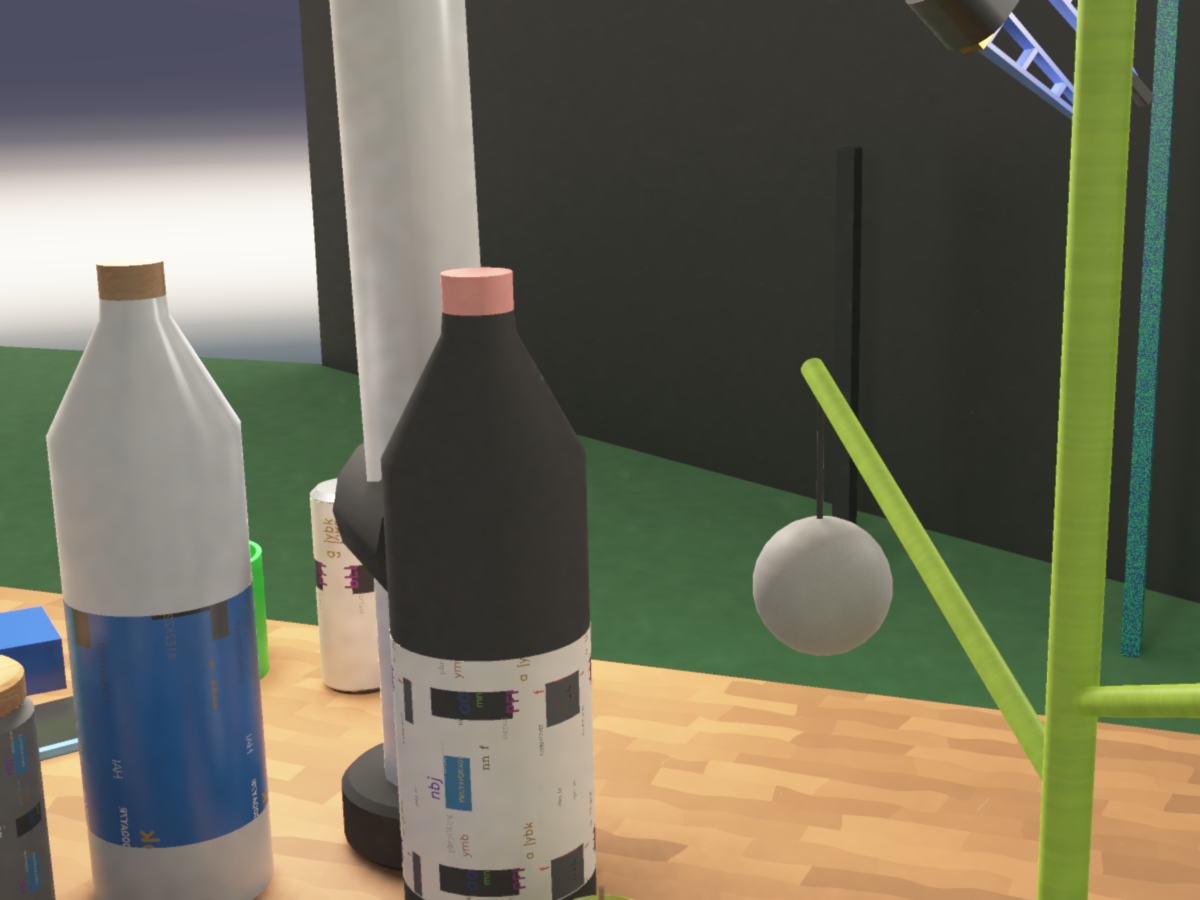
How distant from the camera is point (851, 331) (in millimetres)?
3487

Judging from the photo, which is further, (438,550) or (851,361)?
(851,361)

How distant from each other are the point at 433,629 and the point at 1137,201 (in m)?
2.81

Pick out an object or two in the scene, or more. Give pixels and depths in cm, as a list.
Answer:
- ball (822, 585): 54.0 cm

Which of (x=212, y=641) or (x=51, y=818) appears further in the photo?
(x=51, y=818)

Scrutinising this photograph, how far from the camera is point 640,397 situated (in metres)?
4.52

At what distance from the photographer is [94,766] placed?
0.77 m

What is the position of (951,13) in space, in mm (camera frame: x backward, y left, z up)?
(-862, -186, 232)

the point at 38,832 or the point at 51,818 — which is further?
the point at 51,818

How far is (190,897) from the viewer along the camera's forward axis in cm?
77.3

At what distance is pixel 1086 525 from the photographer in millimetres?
393

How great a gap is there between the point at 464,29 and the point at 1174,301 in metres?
2.67

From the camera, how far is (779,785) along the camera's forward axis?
907 mm

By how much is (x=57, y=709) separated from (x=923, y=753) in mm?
532

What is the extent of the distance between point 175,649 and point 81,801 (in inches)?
8.44

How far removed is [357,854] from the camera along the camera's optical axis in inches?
33.02

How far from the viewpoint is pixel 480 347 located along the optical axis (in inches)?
26.33

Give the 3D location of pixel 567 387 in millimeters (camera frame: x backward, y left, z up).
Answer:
(-4784, 96, 184)
